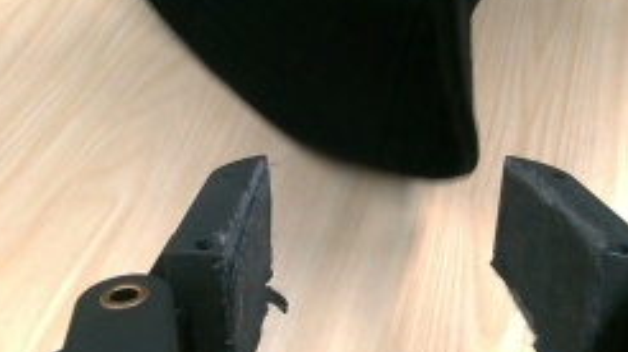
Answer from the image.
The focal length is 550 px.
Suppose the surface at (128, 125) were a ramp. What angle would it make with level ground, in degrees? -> 0
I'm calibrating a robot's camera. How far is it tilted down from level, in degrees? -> 52
